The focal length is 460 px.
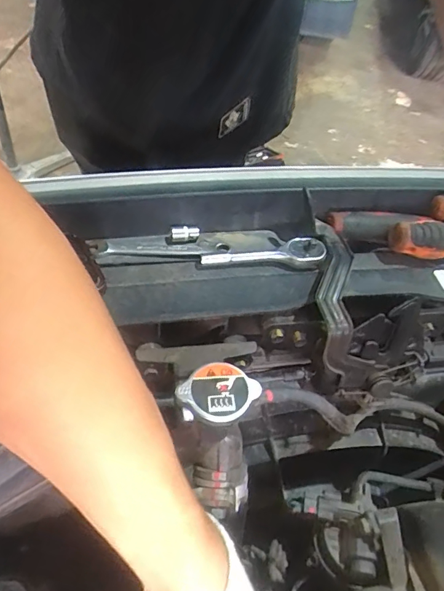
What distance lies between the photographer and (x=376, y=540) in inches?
12.68

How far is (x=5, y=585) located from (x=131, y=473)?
0.658 feet

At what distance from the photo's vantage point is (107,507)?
0.233 metres

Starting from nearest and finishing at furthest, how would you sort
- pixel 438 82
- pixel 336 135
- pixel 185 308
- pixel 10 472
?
pixel 10 472 < pixel 185 308 < pixel 336 135 < pixel 438 82

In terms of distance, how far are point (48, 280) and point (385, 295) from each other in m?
0.273

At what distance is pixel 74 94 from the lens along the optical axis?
60.3 centimetres

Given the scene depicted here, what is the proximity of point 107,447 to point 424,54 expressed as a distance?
2581mm

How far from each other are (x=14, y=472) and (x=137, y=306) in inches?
5.41

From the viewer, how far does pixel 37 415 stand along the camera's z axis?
0.724ft

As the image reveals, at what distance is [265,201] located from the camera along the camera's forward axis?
416 millimetres

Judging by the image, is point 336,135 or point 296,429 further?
point 336,135

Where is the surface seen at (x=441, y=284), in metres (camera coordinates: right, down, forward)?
(0.193, -0.009, 0.403)

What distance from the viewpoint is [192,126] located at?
654 mm

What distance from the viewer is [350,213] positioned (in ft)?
1.385

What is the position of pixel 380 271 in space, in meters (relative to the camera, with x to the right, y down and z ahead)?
(0.140, -0.021, 0.403)

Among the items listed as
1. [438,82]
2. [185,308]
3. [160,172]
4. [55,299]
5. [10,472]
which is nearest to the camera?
[55,299]

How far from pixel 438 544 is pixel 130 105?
651 mm

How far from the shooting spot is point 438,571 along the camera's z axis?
0.296 metres

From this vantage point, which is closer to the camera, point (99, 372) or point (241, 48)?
point (99, 372)

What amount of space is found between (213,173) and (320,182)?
0.326ft

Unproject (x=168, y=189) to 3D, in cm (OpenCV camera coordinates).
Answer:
(-4.7, -9.2, 39.8)

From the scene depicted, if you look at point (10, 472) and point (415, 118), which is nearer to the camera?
point (10, 472)

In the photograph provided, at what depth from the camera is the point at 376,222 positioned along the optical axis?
0.420m
